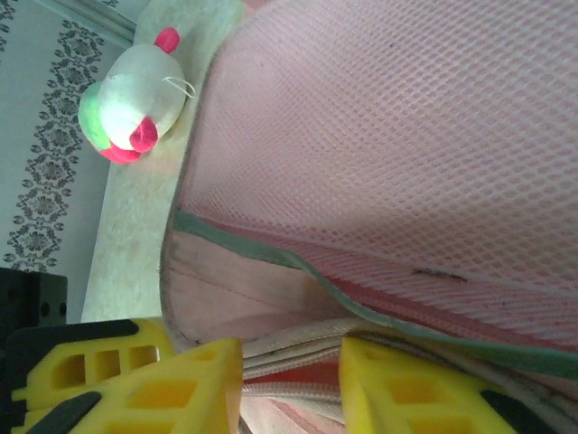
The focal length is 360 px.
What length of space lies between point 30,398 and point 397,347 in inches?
4.50

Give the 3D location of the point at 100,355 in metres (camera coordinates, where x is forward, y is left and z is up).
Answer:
(0.124, 0.066, -0.047)

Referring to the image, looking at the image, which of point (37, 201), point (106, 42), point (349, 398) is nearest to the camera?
point (349, 398)

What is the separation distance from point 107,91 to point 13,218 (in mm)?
317

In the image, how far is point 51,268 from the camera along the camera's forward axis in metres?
0.572

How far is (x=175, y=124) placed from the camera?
16.81 inches

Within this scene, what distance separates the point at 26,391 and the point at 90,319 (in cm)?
45.4

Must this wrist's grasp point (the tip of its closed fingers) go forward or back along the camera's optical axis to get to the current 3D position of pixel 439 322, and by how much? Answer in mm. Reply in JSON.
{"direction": "back", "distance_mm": 23}

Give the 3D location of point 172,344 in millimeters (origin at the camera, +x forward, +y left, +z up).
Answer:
(132, 43, -46)

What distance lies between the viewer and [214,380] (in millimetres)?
69

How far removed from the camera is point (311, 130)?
0.385 feet

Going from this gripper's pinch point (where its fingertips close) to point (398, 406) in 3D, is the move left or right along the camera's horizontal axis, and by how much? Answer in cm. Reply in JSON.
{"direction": "right", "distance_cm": 1.8}

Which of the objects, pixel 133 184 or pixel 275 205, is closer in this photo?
pixel 275 205

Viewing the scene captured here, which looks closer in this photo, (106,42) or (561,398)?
(561,398)

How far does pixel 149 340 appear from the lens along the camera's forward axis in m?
0.131

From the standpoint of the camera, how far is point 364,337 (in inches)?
3.26

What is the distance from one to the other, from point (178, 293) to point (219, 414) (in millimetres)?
72

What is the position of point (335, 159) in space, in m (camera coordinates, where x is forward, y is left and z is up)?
(0.107, -0.014, 0.018)

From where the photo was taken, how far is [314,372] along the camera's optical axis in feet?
0.304

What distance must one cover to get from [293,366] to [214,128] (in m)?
0.109

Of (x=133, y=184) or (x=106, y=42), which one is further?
(x=106, y=42)

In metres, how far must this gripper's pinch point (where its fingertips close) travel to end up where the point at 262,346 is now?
0.012

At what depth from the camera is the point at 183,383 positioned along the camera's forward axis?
6.9 cm

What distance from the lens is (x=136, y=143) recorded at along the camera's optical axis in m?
0.375

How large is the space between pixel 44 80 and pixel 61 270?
0.322 meters

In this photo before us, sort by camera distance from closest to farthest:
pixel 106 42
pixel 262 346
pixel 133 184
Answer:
pixel 262 346 < pixel 133 184 < pixel 106 42

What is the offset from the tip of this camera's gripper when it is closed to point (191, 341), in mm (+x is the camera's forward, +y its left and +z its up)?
(32, 35, -7)
